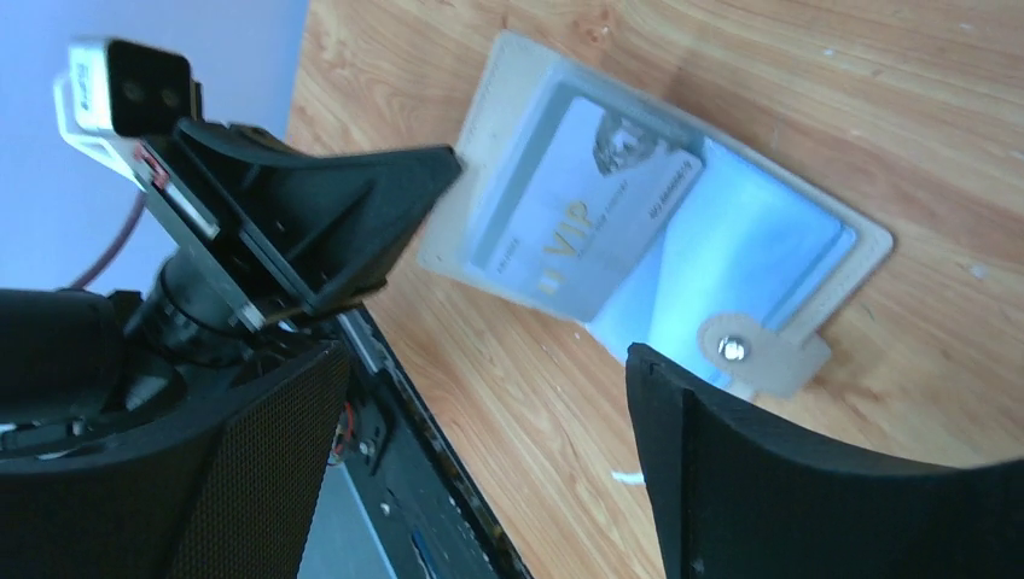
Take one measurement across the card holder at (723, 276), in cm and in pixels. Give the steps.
Actual size ≈ 14.8 cm
Endpoints: (458, 144), (826, 318)
Size in pixels = √((826 - 458)² + (318 - 144)²) = 407 px
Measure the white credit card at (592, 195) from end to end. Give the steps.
Actual size ≈ 8.5 cm
Endpoints: (535, 301), (633, 120)
Size in pixels = √((633 - 535)² + (301 - 120)²) = 206 px
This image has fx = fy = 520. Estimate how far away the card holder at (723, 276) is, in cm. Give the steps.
Depth = focal length × actual size / size in pixels = 520 × 14.8 / 407 = 18.9 cm
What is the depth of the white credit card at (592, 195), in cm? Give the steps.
Depth = focal length × actual size / size in pixels = 520 × 8.5 / 206 = 21.5 cm
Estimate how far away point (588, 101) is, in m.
0.18
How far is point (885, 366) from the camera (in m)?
0.17
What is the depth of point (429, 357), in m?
0.38
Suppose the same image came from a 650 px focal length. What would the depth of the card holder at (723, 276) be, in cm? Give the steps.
Depth = focal length × actual size / size in pixels = 650 × 14.8 / 407 = 23.6 cm
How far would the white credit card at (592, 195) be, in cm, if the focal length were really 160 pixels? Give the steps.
Depth = focal length × actual size / size in pixels = 160 × 8.5 / 206 = 6.6 cm
